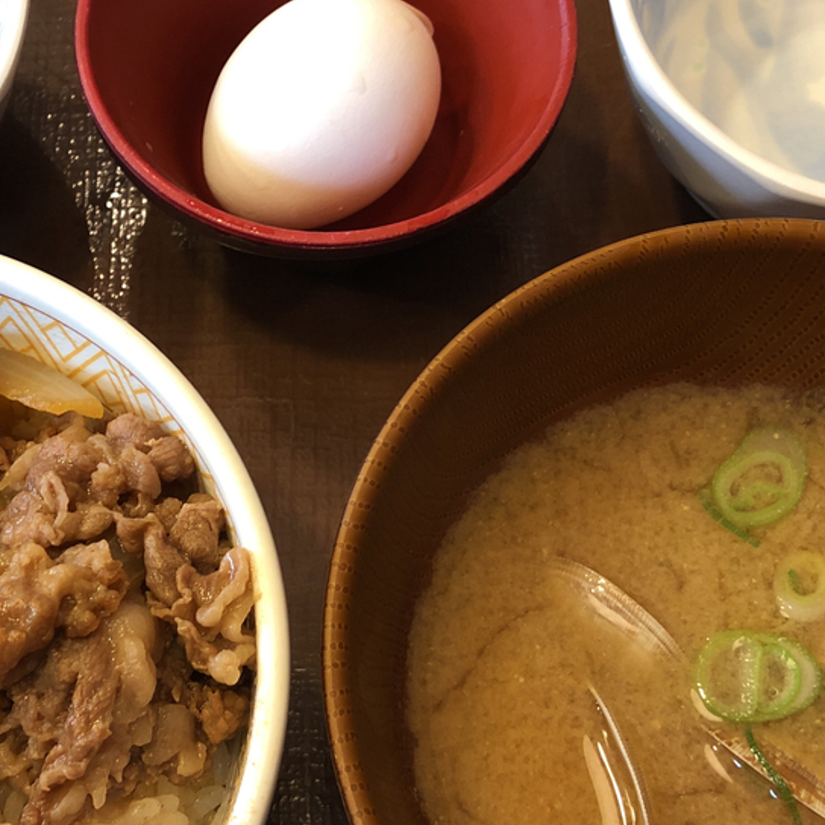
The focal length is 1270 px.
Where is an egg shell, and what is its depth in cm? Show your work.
Location: (320, 106)
Edge pixels: (228, 208), (413, 8)
Size in the image = √((413 - 228)² + (208 - 8)²) = 272 px
Actual size ≈ 5.5 cm
Depth = focal length · actual size / size in the image = 1270 · 5.5 / 272 = 25.7 cm
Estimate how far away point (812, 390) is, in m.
0.247
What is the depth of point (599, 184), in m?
0.284
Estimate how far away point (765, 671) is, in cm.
22.7
